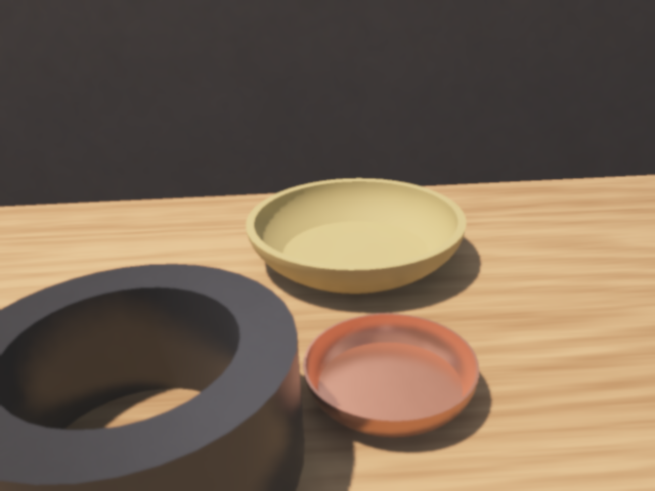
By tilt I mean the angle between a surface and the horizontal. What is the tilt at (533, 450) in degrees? 0°
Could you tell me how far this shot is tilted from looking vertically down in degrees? 63°
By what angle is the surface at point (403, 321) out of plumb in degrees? 9°
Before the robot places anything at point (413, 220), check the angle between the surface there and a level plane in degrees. 43°
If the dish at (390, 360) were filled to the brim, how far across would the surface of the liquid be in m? 0.066 m
